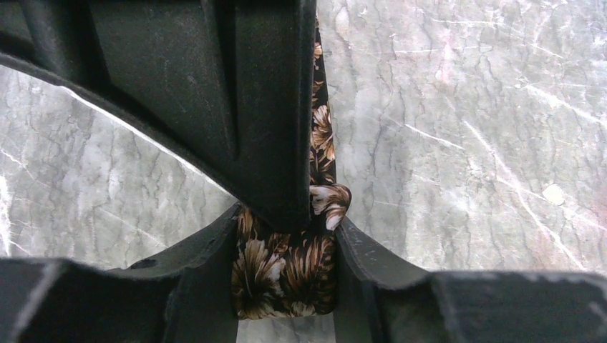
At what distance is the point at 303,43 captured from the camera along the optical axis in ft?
0.23

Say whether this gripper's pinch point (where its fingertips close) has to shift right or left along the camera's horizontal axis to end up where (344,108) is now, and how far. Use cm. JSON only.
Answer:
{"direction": "right", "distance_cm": 2.8}

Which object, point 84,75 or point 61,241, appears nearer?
point 84,75

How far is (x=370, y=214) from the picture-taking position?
15.4cm

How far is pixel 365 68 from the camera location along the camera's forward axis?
16.8 cm

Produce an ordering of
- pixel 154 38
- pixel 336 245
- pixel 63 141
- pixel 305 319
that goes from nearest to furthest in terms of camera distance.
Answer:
pixel 154 38 → pixel 336 245 → pixel 305 319 → pixel 63 141

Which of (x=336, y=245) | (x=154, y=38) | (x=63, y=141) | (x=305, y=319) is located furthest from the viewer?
(x=63, y=141)

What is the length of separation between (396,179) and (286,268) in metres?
0.08

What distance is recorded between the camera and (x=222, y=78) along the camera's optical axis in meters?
0.08

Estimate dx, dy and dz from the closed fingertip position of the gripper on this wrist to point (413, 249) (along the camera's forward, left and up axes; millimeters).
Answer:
(1, -60, -19)

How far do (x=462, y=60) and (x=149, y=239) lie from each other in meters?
0.19

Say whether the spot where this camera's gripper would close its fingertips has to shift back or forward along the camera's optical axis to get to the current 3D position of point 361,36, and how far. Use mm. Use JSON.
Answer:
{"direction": "forward", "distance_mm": 23}

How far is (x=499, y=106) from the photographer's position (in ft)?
0.53

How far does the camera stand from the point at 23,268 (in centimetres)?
3.4

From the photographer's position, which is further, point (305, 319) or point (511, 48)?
point (511, 48)

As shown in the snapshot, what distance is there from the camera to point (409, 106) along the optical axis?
16.3 centimetres

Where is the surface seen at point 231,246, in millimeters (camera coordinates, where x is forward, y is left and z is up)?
(96, 22, -23)

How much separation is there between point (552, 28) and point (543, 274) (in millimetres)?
198

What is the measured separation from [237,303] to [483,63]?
0.562 ft

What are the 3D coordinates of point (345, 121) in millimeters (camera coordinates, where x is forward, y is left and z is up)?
(163, -22, 27)

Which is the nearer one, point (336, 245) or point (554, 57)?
point (336, 245)

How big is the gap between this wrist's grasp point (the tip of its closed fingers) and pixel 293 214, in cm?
4.5

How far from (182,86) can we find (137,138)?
103 mm

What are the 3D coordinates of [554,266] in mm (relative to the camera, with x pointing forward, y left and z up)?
(146, -121, -45)

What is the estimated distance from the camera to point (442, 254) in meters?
0.15

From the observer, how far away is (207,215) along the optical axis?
15.6cm

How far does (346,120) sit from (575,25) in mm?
139
